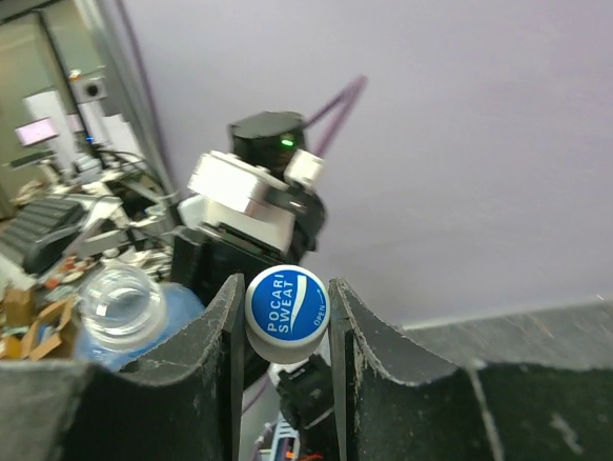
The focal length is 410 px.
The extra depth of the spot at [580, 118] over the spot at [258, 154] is 37cm.
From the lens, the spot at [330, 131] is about 72cm away.
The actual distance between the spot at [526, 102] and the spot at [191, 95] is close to 56cm.
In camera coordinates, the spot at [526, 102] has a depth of 67cm.
